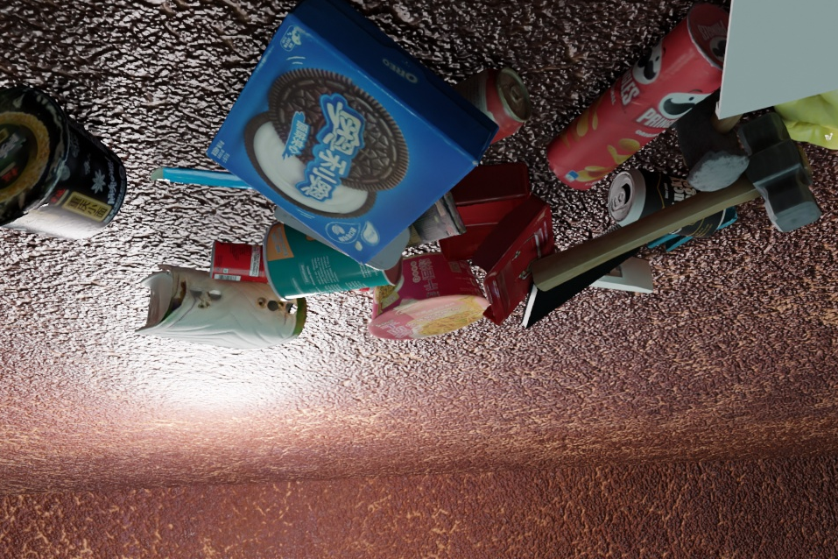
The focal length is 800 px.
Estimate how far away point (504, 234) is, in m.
0.903
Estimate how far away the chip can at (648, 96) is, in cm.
78.4
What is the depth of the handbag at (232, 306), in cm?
112.6
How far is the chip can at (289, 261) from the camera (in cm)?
108.7
